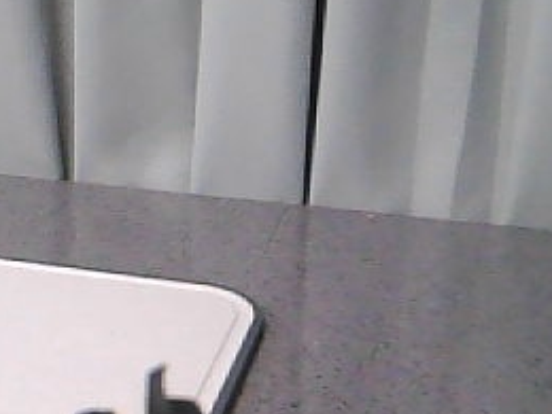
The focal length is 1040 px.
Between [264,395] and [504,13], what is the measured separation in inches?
13.83

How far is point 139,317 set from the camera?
586 millimetres

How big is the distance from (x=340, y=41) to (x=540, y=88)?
136 millimetres

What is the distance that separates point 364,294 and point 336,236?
98mm

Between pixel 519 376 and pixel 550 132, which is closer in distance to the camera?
pixel 519 376

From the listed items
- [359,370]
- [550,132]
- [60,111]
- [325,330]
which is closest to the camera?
[359,370]

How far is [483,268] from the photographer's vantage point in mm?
706

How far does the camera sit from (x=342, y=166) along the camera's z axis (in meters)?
0.79

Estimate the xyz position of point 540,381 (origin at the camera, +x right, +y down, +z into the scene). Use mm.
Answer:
(133, 89, 565)

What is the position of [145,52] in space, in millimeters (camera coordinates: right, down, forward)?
(-99, -119, 795)

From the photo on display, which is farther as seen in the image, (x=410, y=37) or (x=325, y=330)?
(x=410, y=37)

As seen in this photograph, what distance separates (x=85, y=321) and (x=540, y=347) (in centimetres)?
24.8

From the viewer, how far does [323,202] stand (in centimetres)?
80.3

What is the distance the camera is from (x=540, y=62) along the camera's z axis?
0.74 m

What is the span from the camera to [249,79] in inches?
30.64

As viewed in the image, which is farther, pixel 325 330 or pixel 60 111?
pixel 60 111

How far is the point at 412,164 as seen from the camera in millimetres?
793

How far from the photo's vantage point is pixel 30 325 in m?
0.57

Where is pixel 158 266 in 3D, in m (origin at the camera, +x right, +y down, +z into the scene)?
(-0.076, 0.039, 0.673)

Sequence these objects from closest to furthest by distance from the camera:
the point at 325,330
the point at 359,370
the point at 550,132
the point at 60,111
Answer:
the point at 359,370
the point at 325,330
the point at 550,132
the point at 60,111

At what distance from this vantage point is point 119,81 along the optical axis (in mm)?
802

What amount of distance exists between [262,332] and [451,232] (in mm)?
219

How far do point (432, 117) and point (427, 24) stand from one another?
2.66 inches
